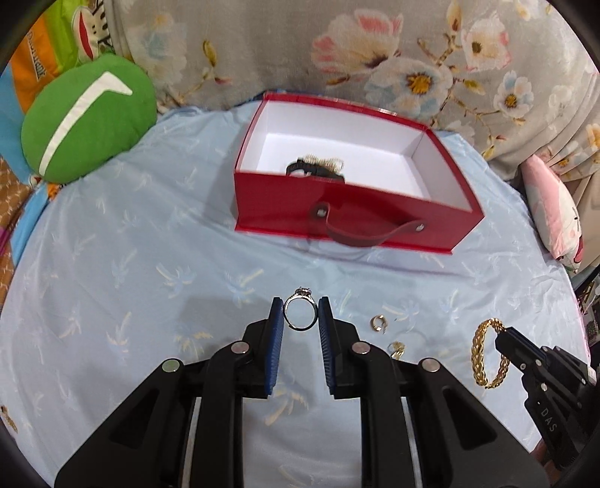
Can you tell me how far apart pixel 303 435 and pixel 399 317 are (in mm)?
164

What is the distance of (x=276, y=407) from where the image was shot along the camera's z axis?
16.9cm

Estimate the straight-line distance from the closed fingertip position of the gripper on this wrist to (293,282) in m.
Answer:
0.119

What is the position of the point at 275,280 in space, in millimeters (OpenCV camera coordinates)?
(-26, 40, 249)

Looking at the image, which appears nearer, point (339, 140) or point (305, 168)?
point (305, 168)

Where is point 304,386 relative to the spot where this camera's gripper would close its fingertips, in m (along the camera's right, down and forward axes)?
(0.005, 0.097, 0.054)

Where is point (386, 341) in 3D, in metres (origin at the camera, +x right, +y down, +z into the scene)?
(0.093, 0.104, 0.220)

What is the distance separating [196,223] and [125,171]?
225mm

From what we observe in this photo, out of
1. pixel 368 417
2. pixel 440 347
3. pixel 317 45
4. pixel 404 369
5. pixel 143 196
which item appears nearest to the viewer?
pixel 368 417

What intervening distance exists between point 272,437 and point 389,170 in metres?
0.444

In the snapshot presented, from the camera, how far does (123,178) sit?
0.315 meters

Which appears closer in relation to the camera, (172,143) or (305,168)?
(305,168)

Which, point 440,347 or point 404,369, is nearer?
point 404,369

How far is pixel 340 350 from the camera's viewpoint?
78 mm

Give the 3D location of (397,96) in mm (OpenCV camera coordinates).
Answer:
(237, -358, 443)

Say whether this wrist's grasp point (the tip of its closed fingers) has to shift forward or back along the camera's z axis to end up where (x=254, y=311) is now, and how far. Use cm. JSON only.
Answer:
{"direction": "forward", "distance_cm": 9.3}

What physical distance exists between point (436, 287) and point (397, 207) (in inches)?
5.03

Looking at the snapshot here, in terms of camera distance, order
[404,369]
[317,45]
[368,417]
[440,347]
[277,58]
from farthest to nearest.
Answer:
[277,58] > [317,45] > [440,347] > [404,369] > [368,417]

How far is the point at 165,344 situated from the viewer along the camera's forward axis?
0.185m

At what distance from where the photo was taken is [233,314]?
0.717 feet

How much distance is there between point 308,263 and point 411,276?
0.452ft

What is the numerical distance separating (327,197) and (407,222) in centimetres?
10.8

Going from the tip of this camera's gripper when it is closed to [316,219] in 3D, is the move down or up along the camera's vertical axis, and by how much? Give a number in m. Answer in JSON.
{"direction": "up", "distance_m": 0.063}

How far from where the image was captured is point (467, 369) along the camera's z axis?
0.199 metres

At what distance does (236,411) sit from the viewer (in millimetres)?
49

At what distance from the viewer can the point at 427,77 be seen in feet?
1.225

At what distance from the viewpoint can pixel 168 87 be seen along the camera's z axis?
40.1 centimetres
